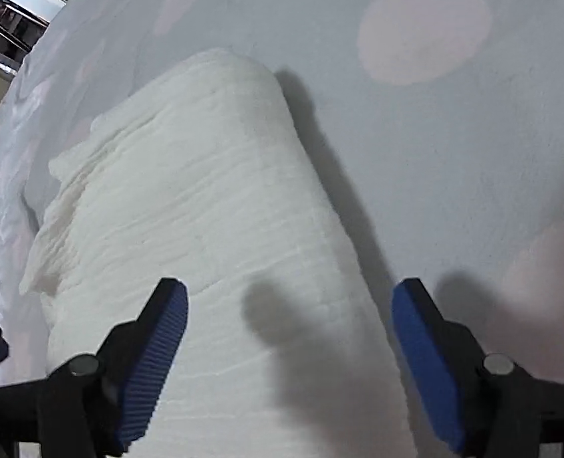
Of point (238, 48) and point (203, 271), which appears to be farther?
point (238, 48)

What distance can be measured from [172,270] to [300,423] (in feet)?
0.269

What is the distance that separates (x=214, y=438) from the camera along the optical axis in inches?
5.66

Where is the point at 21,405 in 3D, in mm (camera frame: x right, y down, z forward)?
(-54, 39, 68)

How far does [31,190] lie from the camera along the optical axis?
1.498 feet

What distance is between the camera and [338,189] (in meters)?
0.179

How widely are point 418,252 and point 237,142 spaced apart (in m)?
0.084

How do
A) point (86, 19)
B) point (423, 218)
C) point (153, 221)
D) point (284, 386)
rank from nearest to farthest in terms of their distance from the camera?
point (284, 386) < point (423, 218) < point (153, 221) < point (86, 19)

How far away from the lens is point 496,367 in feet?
0.242

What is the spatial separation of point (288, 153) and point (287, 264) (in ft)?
0.150

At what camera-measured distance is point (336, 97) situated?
192 mm

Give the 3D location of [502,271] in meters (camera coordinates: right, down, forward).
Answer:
(0.076, 0.017, 0.129)

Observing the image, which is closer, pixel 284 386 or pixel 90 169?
pixel 284 386

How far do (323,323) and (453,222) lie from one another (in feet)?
0.202

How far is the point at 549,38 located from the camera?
12.9 centimetres

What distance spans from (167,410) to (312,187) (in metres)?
0.113

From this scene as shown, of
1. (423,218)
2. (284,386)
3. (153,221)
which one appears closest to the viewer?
(284,386)

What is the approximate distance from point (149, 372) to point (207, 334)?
0.216ft

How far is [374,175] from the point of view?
0.170 metres

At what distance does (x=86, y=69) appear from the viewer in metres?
0.450

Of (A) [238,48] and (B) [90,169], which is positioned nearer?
(B) [90,169]

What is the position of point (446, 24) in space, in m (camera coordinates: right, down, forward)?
(0.076, -0.093, 0.161)

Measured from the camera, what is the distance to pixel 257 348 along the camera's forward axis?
14.1cm
